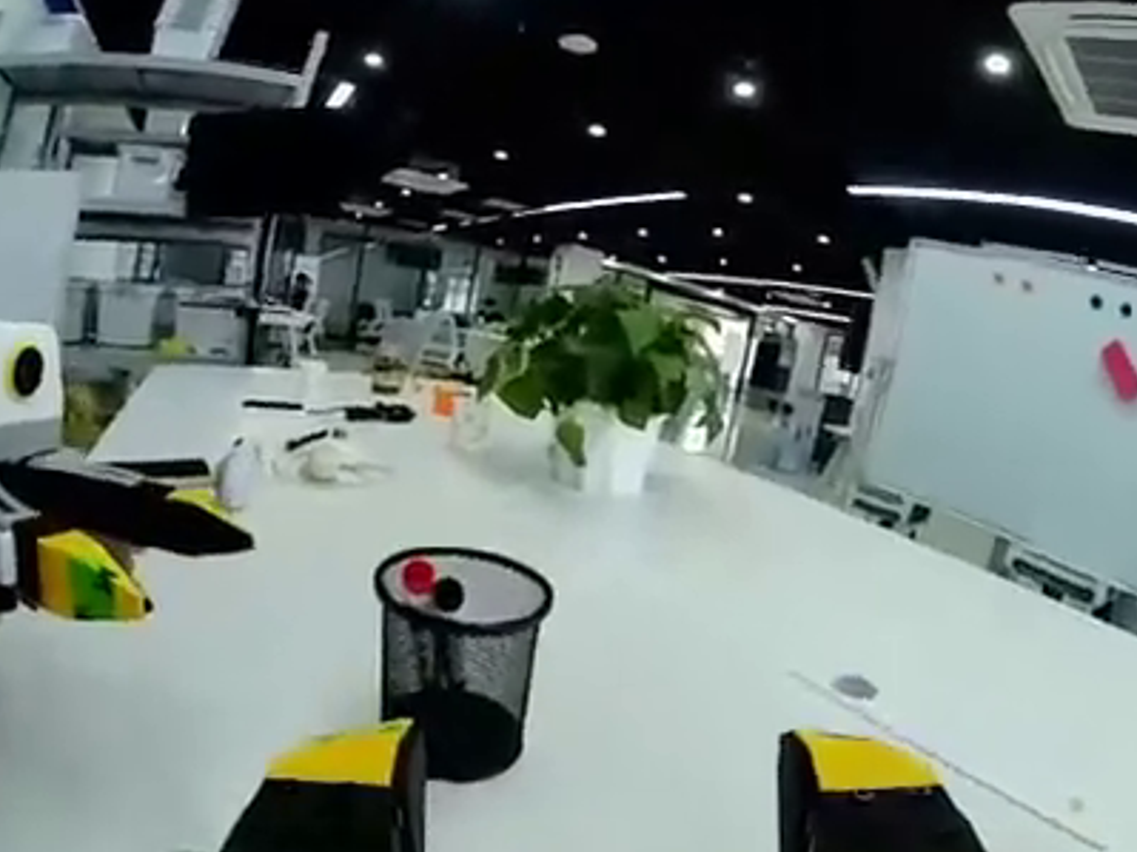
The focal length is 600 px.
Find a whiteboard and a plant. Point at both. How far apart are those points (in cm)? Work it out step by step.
Whiteboard: at (1004, 428), depth ≈ 104.0 cm
Plant: at (599, 343), depth ≈ 77.7 cm
Offset in the image plane ≈ 86.9 cm
Depth offset = 104.0 − 77.7 = 26.3 cm
Total distance = √(offset in the image plane² + depth offset²) = √(86.9² + 26.3²) = 90.8 cm
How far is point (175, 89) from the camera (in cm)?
170.3
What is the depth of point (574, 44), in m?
2.886
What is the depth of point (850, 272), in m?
5.129
